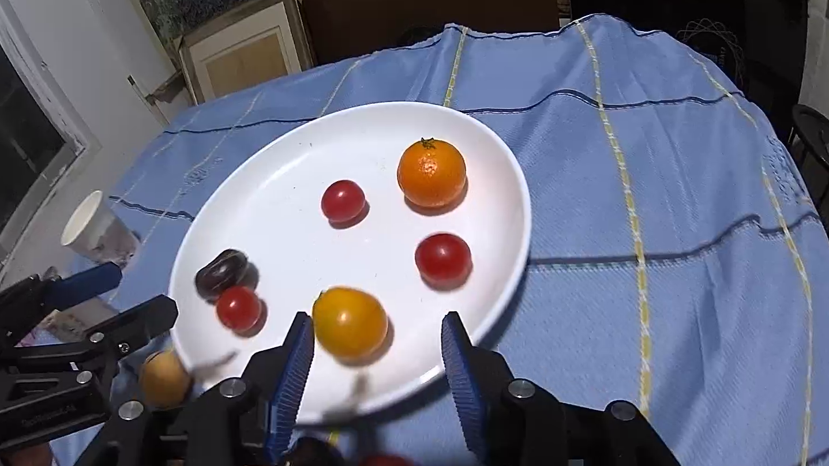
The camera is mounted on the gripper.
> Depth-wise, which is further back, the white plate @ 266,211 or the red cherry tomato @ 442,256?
the white plate
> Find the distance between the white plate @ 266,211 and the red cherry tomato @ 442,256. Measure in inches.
Looks like 6.9 inches.
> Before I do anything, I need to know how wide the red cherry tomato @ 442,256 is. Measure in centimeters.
Just about 2.9 centimeters.
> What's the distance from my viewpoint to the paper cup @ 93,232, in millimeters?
About 275 millimeters.
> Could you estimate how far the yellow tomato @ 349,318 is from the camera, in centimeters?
The yellow tomato @ 349,318 sits about 16.4 centimeters away.
